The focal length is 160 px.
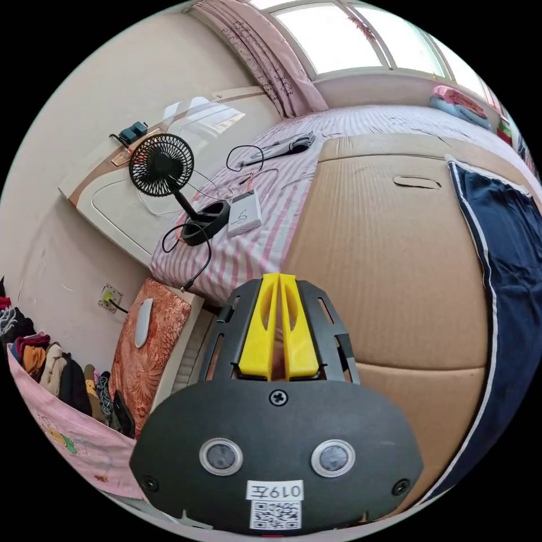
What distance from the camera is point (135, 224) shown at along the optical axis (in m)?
0.52

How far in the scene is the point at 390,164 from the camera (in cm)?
28.4

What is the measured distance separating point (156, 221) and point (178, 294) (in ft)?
1.34

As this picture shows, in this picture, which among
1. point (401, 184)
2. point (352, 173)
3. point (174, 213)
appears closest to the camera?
point (401, 184)

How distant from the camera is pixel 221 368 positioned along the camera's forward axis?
2.39 inches

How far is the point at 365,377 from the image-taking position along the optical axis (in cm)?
13.3

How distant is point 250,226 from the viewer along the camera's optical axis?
1.224 feet

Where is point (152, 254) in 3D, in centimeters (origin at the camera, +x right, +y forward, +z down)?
(-54.6, 59.4, -9.6)

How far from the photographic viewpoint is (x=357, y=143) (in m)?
0.41

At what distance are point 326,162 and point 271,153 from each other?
0.40 metres

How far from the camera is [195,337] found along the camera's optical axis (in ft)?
1.50

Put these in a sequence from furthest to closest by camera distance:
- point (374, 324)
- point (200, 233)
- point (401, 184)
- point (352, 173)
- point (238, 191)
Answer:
point (238, 191) > point (200, 233) > point (352, 173) > point (401, 184) > point (374, 324)

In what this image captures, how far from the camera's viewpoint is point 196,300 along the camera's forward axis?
42.5cm

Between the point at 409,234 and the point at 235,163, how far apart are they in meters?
0.97

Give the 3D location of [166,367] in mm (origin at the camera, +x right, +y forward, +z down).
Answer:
(-294, 338, 253)

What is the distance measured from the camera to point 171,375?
0.35 metres

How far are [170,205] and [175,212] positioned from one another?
0.04 m

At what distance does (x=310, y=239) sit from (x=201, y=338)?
0.46m

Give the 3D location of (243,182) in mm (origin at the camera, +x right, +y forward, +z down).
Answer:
(-122, 591, -386)

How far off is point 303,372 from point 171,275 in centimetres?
57.2

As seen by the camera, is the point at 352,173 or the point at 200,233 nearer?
the point at 352,173

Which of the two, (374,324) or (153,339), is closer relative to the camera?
(374,324)

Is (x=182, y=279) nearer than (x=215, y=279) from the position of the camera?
No
